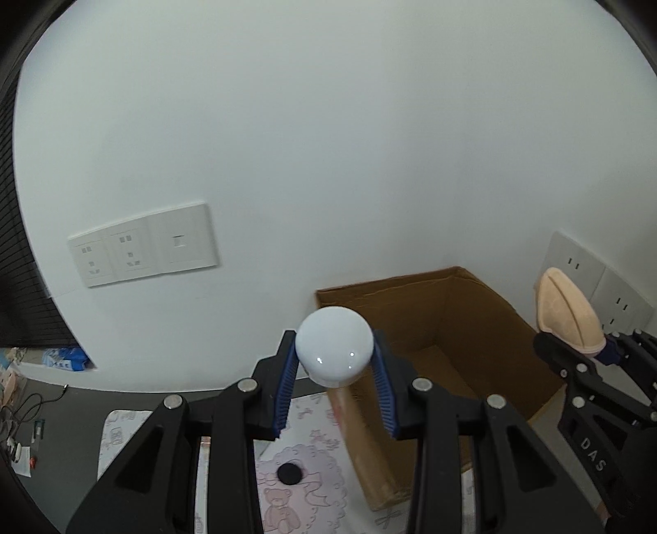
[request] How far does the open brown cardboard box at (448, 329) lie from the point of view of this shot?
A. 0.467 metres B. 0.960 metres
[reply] A.
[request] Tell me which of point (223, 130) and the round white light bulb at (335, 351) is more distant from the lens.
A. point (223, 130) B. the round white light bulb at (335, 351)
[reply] A.
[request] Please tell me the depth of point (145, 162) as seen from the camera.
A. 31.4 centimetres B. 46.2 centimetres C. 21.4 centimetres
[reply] C.
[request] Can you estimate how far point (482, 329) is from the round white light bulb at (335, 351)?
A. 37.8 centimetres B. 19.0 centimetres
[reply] A.
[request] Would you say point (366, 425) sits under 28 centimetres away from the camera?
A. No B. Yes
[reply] B.
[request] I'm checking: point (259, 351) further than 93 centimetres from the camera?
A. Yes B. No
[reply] B.
